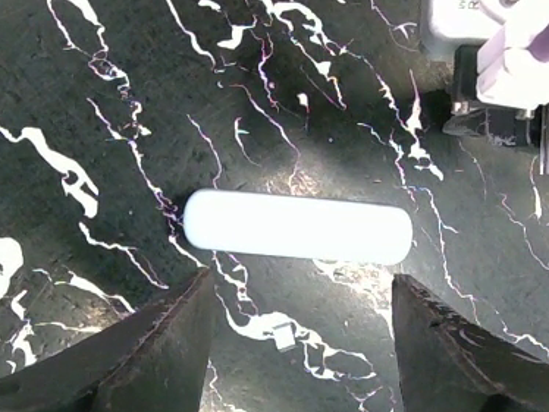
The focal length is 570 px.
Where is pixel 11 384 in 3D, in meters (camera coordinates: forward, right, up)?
(0.078, -0.035, -0.024)

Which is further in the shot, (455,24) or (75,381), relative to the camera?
(455,24)

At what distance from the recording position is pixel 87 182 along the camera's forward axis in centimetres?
28.6

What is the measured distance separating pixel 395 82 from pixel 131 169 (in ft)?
0.49

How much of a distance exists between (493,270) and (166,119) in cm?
20.4

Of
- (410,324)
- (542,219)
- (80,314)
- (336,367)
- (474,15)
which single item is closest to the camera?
(410,324)

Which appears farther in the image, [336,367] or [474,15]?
[336,367]

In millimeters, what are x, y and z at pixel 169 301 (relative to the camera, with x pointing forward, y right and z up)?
(121, -22, -20)

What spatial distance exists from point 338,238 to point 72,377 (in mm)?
184

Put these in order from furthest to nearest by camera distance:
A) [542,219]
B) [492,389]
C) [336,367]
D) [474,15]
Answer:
[542,219], [336,367], [474,15], [492,389]

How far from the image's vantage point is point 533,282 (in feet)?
1.10

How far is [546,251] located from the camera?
336 mm

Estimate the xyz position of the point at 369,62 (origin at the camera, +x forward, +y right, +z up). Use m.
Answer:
(0.314, 0.052, 0.079)

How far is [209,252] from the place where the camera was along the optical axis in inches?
11.72

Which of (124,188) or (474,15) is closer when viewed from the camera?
(474,15)

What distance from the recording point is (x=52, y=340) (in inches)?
11.15

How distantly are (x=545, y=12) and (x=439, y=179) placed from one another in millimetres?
181

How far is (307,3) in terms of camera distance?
30.8 centimetres

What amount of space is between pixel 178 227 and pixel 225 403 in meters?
0.10

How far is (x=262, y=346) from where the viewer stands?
303mm

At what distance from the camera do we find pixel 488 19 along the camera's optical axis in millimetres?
152

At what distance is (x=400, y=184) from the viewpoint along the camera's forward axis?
0.32 meters

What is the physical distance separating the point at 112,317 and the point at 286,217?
0.344 feet
